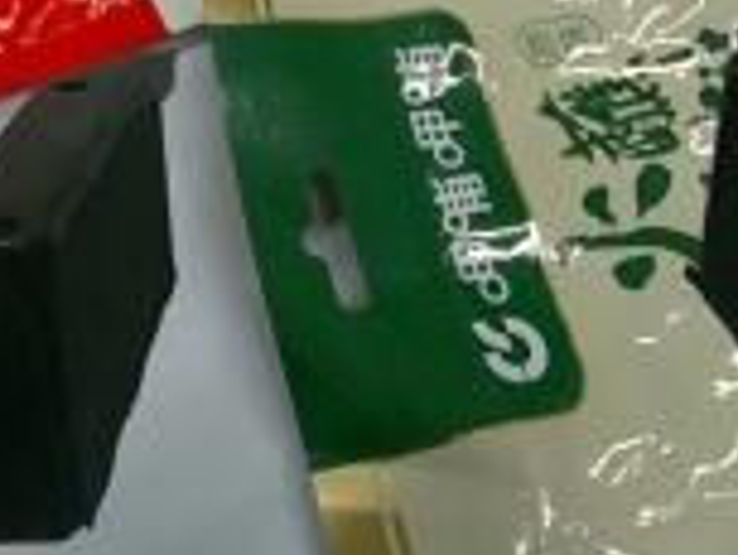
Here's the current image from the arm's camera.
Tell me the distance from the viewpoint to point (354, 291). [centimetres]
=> 16.7 cm
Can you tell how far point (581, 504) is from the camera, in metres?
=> 0.167 m
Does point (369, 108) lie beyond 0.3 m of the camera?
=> no
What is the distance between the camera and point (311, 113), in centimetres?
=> 17.3 cm
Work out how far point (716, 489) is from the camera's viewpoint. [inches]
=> 6.7 in
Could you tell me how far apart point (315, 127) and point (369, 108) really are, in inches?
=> 0.4 in
